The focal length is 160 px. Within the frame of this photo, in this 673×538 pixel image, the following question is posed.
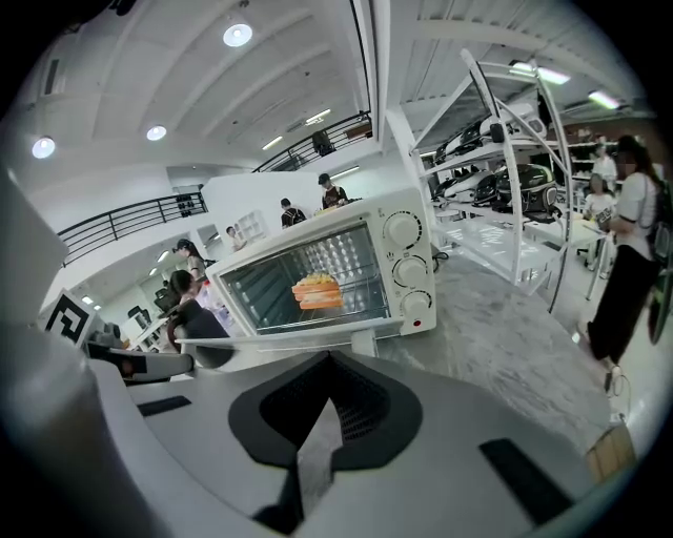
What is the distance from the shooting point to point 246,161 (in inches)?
182.95

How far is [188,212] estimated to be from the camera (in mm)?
3672

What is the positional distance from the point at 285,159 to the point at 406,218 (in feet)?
19.42

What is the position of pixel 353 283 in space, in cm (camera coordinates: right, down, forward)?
(7.0, 4.1, 51.4)

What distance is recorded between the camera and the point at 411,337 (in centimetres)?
28.6

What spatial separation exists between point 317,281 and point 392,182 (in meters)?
5.39

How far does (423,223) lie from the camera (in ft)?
0.64

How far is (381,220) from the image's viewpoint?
203 mm

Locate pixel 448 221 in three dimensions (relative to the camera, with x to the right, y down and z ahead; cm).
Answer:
(215.1, -92.2, 248.4)

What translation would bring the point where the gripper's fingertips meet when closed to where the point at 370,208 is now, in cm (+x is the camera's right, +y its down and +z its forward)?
(5.8, -13.6, 9.4)

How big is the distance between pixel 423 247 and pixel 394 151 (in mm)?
5631

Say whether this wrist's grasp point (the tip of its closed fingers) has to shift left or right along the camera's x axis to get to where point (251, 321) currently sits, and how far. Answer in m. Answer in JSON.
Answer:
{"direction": "left", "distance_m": 0.189}

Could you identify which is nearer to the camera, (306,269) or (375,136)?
(306,269)

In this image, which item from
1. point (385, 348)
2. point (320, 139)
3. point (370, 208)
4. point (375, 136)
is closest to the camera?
point (370, 208)

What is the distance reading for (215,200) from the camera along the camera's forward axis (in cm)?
371.1

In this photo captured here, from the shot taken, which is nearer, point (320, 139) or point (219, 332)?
point (219, 332)

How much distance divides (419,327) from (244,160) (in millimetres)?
6852

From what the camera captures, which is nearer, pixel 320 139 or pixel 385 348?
pixel 385 348

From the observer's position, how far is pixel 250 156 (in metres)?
4.59

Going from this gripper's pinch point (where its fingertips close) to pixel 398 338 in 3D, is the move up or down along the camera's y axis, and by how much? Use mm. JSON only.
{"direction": "down", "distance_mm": 88}

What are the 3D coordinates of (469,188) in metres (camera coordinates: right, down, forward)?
(1.279, -0.769, 1.105)

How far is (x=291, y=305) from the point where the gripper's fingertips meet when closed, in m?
0.46

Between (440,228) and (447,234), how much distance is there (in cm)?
43.3

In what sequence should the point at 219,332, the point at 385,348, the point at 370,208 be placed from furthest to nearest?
1. the point at 219,332
2. the point at 385,348
3. the point at 370,208

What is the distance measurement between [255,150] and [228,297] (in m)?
6.55

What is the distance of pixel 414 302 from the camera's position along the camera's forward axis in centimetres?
23.8

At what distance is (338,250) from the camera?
493 millimetres
